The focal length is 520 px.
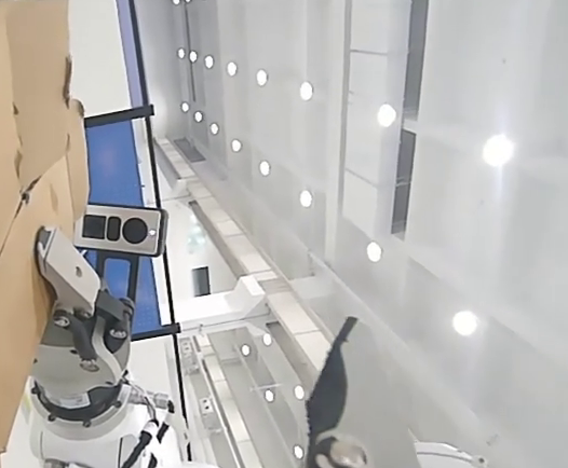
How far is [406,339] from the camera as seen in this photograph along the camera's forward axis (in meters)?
6.073

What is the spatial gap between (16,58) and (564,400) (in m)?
5.245

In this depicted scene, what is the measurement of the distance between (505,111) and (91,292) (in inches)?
197.03

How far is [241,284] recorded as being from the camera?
291.93 inches

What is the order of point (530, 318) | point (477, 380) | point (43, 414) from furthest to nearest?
point (477, 380) > point (530, 318) > point (43, 414)

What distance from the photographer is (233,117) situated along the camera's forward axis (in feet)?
27.219

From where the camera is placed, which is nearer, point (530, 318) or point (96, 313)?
point (96, 313)

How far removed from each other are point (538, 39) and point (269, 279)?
4119 mm

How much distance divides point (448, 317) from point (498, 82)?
82.68 inches

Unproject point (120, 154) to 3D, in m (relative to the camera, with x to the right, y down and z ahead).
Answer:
(-0.926, -0.481, 2.995)

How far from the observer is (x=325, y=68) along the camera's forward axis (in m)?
6.636

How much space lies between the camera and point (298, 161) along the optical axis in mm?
7301

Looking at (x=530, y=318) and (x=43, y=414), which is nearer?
(x=43, y=414)

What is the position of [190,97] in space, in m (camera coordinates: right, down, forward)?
(-1.444, -2.168, 8.484)

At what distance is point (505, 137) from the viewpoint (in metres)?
4.875

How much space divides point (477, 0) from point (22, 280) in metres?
5.297

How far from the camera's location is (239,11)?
25.798 ft

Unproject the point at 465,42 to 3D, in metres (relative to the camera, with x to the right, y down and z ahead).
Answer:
(1.423, -1.540, 5.058)

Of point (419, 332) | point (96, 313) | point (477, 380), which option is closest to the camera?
point (96, 313)

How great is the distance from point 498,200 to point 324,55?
8.881ft

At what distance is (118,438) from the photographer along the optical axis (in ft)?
1.094

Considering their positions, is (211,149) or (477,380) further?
(211,149)

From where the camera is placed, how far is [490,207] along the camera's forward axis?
5060 millimetres
